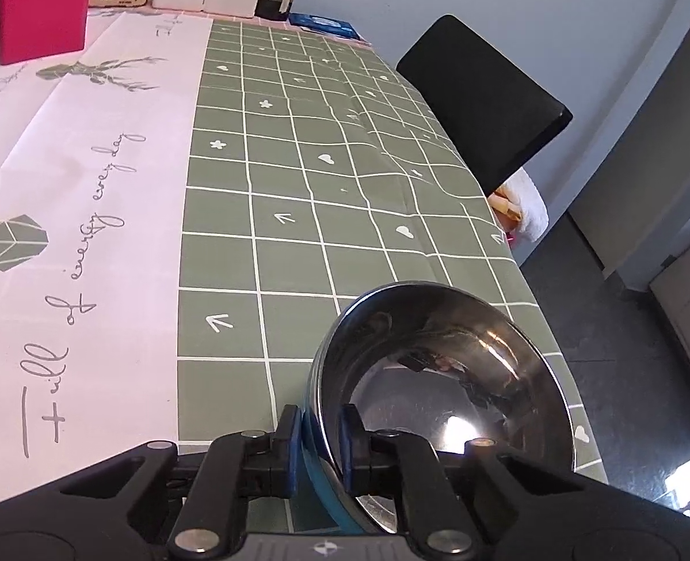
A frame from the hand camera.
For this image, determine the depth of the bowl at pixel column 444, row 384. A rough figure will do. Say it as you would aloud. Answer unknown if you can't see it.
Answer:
Twenty centimetres.
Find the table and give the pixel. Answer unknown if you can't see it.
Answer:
column 300, row 171
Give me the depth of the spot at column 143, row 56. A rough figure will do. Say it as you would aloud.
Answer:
Forty-three centimetres.
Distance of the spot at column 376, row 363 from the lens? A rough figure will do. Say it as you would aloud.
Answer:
Nineteen centimetres.
